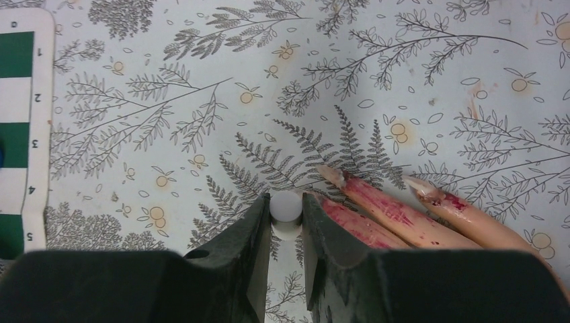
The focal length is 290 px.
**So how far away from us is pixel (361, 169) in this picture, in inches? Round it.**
8 in.

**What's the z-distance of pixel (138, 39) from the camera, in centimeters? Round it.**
22 cm.

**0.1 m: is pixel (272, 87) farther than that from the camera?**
Yes.

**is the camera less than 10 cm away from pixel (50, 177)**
No.

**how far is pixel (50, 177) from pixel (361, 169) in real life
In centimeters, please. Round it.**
24 cm.

